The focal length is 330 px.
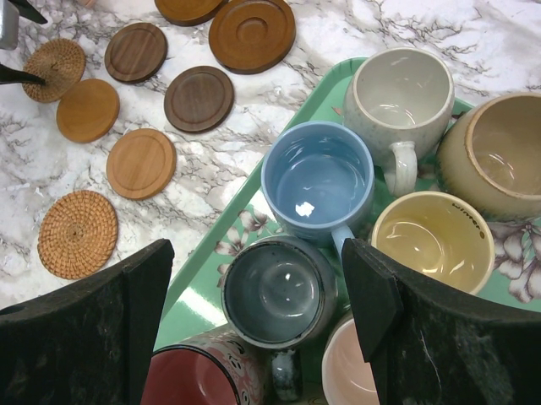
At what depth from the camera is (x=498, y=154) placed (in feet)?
1.01

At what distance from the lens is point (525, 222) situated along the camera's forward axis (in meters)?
0.31

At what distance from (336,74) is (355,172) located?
117 mm

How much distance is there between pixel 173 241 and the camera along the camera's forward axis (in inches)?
14.76

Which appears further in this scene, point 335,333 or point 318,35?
point 318,35

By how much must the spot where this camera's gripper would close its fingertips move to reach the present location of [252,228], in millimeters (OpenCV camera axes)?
(-14, 8, 208)

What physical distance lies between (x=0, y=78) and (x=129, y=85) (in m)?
0.14

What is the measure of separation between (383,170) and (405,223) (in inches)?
2.11

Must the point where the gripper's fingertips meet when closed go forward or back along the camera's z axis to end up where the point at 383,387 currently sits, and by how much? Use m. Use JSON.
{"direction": "back", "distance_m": 0.049}

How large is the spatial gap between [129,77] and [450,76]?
0.37m

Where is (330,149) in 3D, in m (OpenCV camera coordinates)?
(0.057, -0.052, 0.321)

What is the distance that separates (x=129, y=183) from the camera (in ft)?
1.29

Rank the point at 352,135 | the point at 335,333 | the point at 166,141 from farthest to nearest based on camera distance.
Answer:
the point at 166,141 → the point at 352,135 → the point at 335,333

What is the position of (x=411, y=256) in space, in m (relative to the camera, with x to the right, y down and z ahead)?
(0.132, 0.049, 0.315)

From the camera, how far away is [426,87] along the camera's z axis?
0.956ft

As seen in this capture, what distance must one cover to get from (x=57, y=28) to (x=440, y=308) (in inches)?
23.99

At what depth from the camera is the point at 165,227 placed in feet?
1.25

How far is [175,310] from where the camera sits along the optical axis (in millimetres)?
353

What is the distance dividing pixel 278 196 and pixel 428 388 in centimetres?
27.4

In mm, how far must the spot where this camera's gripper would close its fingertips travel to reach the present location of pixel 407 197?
139

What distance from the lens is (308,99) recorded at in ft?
1.19

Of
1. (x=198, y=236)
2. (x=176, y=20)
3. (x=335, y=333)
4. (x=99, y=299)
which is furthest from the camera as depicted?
(x=176, y=20)

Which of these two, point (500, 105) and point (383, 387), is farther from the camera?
point (500, 105)

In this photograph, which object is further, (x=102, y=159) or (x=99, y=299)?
(x=102, y=159)

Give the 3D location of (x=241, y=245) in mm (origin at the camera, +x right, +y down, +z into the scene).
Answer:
(-33, 44, 355)

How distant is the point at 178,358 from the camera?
0.820 feet

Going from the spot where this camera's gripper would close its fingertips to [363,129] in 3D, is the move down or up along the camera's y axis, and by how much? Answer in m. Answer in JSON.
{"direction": "up", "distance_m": 0.081}
